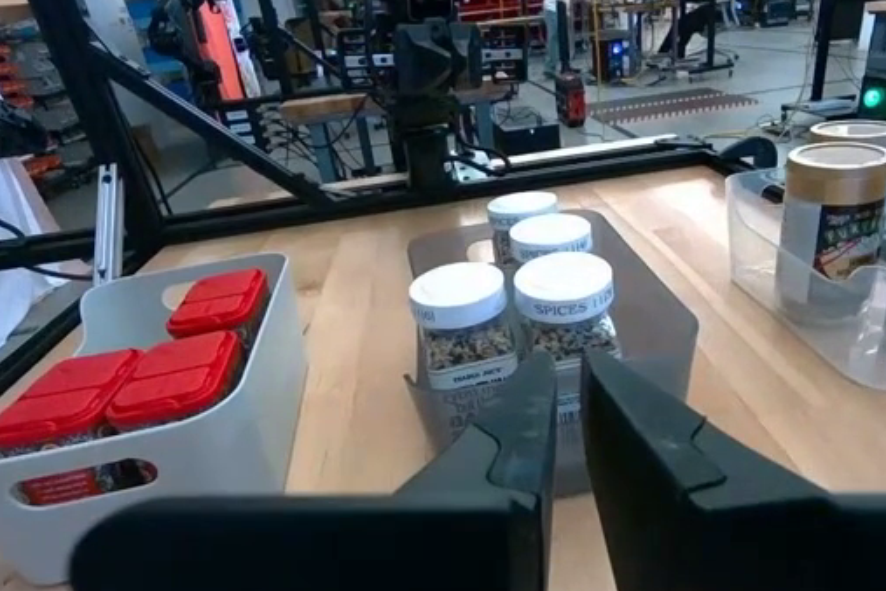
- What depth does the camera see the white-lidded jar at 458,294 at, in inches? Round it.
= 10
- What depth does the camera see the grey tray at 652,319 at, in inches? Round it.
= 12
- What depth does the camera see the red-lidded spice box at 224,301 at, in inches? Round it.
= 13
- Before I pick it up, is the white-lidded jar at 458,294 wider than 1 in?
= yes
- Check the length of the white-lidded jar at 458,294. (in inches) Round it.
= 2
